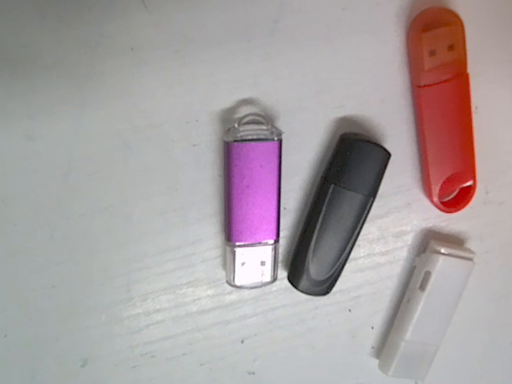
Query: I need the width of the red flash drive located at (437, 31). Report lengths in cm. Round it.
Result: 2 cm
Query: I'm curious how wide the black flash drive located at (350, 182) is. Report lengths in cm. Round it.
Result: 2 cm
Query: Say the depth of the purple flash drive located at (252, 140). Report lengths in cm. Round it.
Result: 15 cm
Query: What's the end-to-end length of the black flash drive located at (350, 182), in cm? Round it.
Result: 5 cm
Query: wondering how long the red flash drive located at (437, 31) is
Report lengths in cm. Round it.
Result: 6 cm
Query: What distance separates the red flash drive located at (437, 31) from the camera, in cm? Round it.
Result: 15 cm
